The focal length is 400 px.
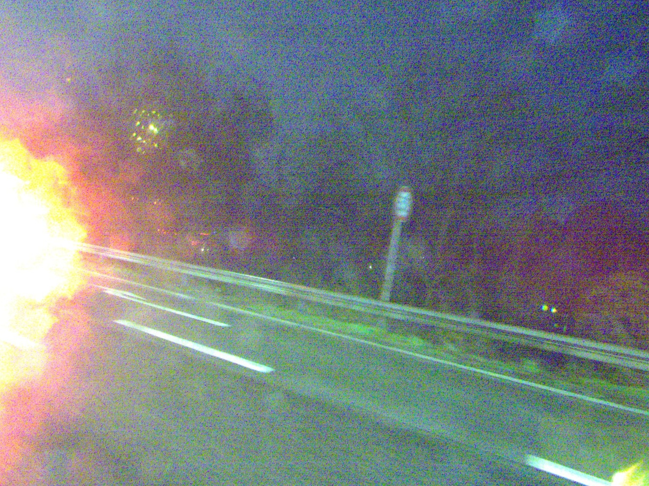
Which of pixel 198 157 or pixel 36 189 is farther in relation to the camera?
pixel 36 189

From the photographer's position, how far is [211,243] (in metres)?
19.7

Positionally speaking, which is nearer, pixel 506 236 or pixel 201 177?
pixel 506 236

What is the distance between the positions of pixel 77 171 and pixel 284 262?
13.8m

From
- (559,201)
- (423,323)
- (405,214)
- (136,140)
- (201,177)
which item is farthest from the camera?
(201,177)

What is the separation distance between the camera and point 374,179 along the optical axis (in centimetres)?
1755

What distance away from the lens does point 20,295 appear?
255 inches

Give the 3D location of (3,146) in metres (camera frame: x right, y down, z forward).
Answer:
(-33.01, -9.59, 39.69)

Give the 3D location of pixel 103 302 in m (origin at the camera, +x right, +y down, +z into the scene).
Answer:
(-4.56, 1.18, 7.97)

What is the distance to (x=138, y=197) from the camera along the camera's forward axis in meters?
20.3

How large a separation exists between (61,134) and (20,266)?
17.9 metres

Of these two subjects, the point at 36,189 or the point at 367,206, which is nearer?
the point at 367,206

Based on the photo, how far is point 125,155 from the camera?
725 inches

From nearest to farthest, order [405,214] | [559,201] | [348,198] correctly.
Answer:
[405,214] < [559,201] < [348,198]

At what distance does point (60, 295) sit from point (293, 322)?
490cm

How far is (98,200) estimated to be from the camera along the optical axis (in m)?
20.4

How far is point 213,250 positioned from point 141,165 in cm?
494

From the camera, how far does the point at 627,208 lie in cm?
1908

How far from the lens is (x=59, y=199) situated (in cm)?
2065

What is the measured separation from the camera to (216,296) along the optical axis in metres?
10.6

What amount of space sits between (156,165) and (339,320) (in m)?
15.7

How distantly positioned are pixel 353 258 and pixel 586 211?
8830 mm

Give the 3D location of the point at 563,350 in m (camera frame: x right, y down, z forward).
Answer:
(3.98, 1.74, 6.88)
